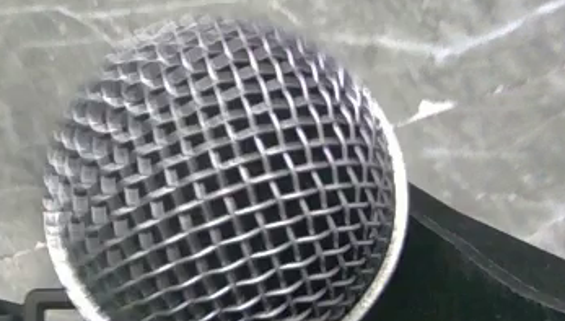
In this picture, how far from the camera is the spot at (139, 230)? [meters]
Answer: 0.099
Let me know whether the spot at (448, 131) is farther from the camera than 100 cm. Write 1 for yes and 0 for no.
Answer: 0
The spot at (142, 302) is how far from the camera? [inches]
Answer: 3.9
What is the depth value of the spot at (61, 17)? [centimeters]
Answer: 47.0
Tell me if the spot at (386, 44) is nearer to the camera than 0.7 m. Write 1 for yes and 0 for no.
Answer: 1
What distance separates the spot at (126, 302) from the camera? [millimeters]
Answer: 99
